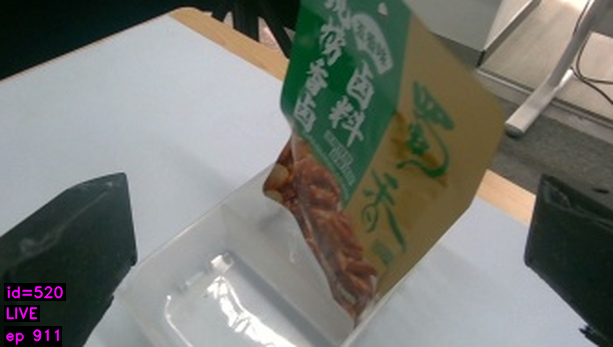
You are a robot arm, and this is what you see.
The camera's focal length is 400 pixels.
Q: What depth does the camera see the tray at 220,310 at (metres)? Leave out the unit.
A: 0.308
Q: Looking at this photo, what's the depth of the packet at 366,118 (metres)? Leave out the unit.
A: 0.218
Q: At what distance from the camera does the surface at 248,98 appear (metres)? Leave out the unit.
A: 0.481
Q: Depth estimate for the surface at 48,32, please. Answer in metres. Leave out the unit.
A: 1.015
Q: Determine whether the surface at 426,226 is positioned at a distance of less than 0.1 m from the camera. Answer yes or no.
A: No
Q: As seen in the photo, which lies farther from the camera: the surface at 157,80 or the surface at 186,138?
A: surface at 157,80
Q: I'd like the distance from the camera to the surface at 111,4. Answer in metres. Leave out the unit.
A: 1.147
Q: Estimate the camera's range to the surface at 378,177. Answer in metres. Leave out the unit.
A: 0.209
